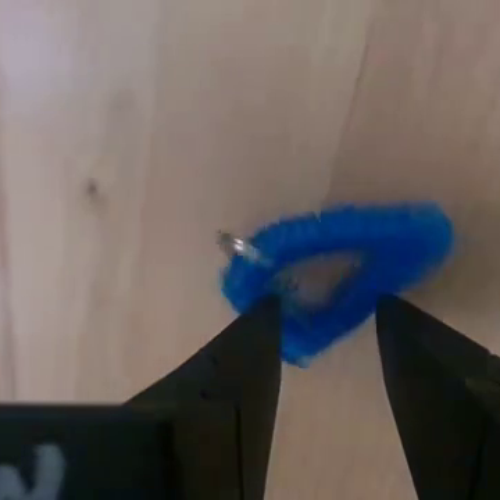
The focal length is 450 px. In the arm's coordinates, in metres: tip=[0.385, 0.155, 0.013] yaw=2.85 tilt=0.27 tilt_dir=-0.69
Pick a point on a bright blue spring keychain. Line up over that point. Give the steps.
Bright blue spring keychain: at (393, 238)
Going straight down, the gripper lands at: (335, 316)
Offset right in the picture ≈ 0.013 m
Offset up in the picture ≈ 0.022 m
Picture right, in the arm's axes = (cos(yaw), sin(yaw)) = (cos(2.85), sin(2.85)) = (-0.958, 0.287)
Picture up, in the arm's axes = (-sin(yaw), cos(yaw)) = (-0.287, -0.958)
Move = offset right × picture right + offset up × picture up = 0.013 × (-0.958, 0.287) + 0.022 × (-0.287, -0.958) = (-0.019, -0.017) m
Goal = tip + move = (0.385, 0.155) + (-0.019, -0.017) = (0.366, 0.138) m
Distance to move = √((-0.019)² + (-0.017)²) = 0.025 m
Lined up already (within 0.02 m)? 0.025 ≥ 0.02, so no
